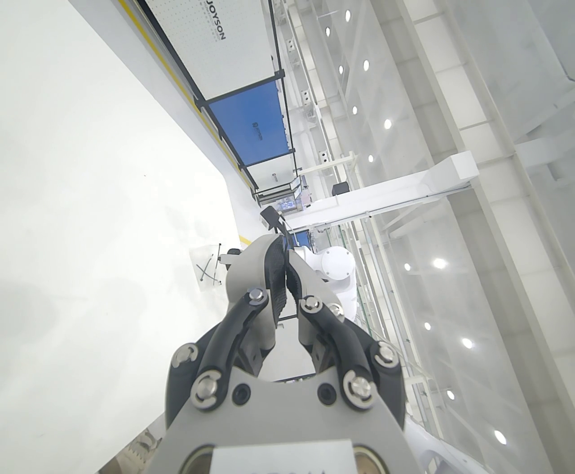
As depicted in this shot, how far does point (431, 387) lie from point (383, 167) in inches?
182.10

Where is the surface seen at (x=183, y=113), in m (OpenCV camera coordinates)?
(-0.995, -1.337, 1.951)

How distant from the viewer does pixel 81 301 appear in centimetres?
20.6

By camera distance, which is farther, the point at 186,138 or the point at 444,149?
the point at 444,149

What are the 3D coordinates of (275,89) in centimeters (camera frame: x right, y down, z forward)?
(-11.0, -185.4, 230.1)

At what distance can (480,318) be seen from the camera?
298.4cm

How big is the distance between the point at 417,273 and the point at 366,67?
14.348ft

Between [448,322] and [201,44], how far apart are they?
5142mm

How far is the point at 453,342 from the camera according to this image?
3.499m

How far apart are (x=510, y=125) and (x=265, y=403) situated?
13.288 ft

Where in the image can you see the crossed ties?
(204, 272)

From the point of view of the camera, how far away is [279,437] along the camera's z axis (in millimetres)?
52

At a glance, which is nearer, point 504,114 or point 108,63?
point 108,63

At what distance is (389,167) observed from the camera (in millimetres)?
4204

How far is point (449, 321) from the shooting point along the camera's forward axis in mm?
3523

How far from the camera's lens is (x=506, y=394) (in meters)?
2.643

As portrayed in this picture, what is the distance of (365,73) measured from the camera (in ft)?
13.596

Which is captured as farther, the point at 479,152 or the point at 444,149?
the point at 444,149
